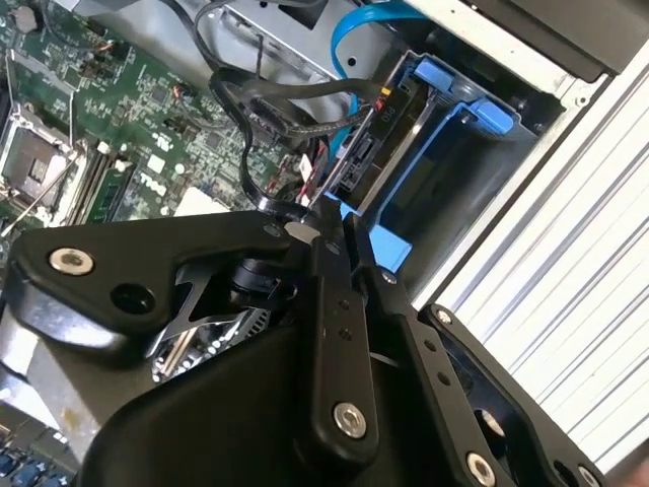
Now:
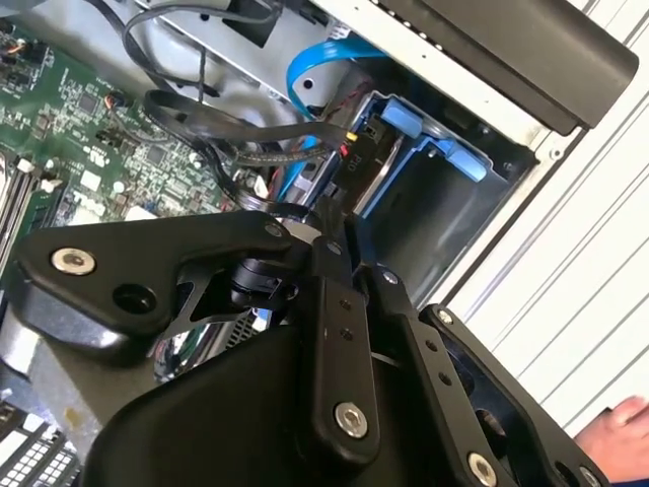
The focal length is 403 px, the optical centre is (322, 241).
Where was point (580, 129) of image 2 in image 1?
[606, 76]
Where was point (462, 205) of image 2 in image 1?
[495, 169]
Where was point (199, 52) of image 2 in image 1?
[257, 49]
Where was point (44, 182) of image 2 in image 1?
[117, 162]
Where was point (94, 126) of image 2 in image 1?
[163, 114]
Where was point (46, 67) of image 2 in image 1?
[128, 64]
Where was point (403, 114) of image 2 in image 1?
[434, 69]
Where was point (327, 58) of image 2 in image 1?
[365, 19]
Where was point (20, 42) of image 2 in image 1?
[110, 42]
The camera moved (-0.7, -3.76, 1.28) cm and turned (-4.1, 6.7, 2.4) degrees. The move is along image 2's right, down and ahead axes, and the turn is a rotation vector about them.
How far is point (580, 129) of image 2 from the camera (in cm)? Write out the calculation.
Match in image 1: (606, 76)
Lens distortion: small
Corrected for the turn = (606, 76) rotated by (4.1, -6.7, -2.4) degrees = (541, 44)
Parallax in y = 44 - 129 = -85 px
Pixels from centre = 44 - 241 = -197 px
Depth = (focal length · move down - pixels from centre · move ahead) / parallax = (403 · (-3.76) - (-197) · 1.28) / (-85) = (-1515.28 - (-252.16)) / (-85) = -1263.12 / (-85) = 14.9 cm
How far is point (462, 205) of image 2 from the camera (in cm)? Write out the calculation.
Match in image 1: (495, 169)
Lens distortion: small
Corrected for the turn = (495, 169) rotated by (4.1, -6.7, -2.4) degrees = (440, 136)
Parallax in y = 136 - 205 = -69 px
Pixels from centre = 136 - 241 = -105 px
Depth = (focal length · move down - pixels from centre · move ahead) / parallax = (403 · (-3.76) - (-105) · 1.28) / (-69) = (-1515.28 - (-134.4)) / (-69) = -1380.88 / (-69) = 20.0 cm
